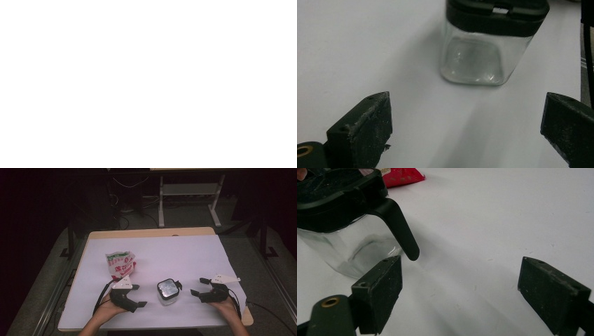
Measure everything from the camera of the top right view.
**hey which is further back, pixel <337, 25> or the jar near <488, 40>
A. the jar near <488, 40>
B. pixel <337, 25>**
B.

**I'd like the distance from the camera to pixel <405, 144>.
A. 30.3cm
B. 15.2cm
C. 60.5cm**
B.

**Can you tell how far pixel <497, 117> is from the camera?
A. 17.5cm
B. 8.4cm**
A.

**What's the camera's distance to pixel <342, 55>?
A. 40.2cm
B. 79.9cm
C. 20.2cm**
C.

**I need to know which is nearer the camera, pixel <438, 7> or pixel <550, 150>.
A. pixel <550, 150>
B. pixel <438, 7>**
A.

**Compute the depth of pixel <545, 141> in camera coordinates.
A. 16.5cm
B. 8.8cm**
A.

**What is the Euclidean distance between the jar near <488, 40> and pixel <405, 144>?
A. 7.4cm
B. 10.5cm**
B.

